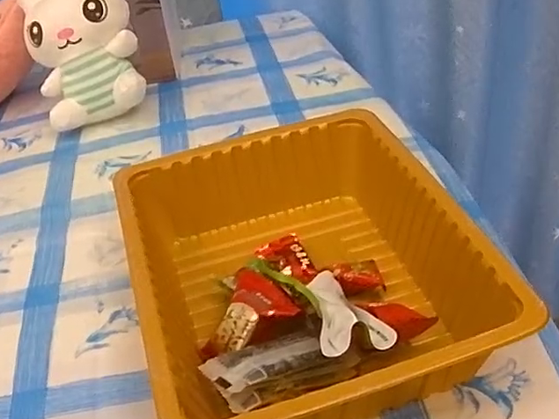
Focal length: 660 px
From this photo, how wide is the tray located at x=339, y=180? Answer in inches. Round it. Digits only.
8
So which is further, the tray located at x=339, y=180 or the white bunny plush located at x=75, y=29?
white bunny plush
